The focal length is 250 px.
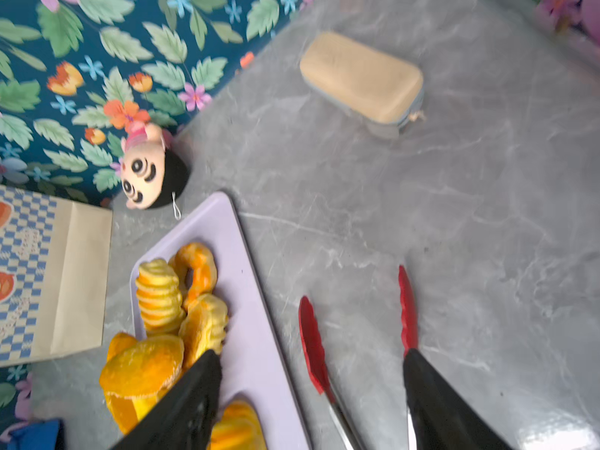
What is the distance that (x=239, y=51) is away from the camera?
46.5 cm

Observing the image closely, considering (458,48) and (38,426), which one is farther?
(38,426)

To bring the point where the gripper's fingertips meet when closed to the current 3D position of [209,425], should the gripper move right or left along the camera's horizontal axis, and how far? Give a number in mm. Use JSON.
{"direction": "left", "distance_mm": 33}

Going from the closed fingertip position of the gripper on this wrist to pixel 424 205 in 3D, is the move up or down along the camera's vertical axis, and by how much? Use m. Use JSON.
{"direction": "up", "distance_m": 0.068}

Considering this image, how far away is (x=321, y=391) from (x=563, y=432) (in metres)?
0.192

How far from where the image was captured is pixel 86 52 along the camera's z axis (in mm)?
400

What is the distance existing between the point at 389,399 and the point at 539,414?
0.225m

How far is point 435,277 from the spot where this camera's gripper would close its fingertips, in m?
0.206

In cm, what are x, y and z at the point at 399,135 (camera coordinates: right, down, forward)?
(11.8, -9.9, 29.1)

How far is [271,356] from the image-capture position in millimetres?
323

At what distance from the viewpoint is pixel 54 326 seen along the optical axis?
18.18 inches

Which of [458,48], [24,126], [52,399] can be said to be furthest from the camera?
[52,399]

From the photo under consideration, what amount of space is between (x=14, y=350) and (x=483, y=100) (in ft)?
2.388

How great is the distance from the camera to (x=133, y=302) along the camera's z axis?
1.567 ft

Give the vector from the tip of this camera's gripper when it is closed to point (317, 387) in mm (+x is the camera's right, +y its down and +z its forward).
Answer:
(17, 109, 169)

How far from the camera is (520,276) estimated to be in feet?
0.719

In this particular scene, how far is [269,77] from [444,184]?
13.40 inches

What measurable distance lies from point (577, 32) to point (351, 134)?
23.5cm

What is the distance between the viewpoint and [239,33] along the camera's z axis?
1.446ft

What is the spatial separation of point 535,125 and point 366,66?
0.179 m

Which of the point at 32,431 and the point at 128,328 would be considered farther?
the point at 32,431

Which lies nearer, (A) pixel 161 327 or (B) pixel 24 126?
(A) pixel 161 327

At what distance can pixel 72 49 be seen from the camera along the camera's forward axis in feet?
1.288

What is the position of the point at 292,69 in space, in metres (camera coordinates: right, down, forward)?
(-0.012, -0.245, 0.417)

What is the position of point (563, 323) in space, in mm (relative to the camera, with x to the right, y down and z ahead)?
(214, 75, 200)

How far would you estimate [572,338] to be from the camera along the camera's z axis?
195 mm

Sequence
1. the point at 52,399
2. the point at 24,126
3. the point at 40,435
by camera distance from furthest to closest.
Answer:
the point at 52,399
the point at 40,435
the point at 24,126
